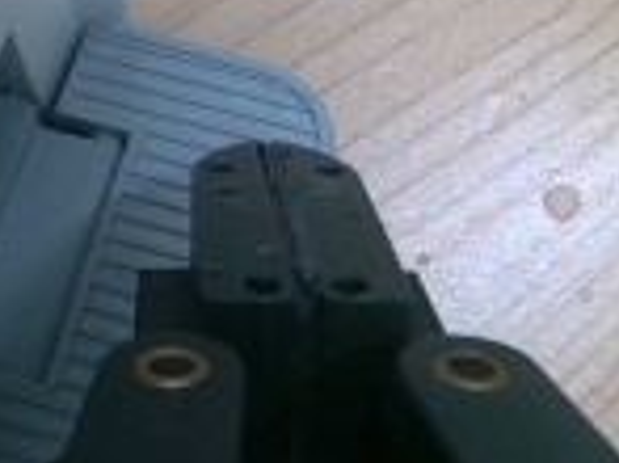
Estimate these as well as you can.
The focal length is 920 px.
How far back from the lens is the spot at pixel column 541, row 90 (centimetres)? about 14.1cm
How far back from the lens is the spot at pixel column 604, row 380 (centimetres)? about 12.3cm
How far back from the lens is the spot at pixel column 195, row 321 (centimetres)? about 7.9cm
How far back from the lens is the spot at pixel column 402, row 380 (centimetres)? about 7.2cm
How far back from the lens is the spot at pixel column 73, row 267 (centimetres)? about 11.6cm
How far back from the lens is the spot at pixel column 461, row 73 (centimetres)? about 14.2cm
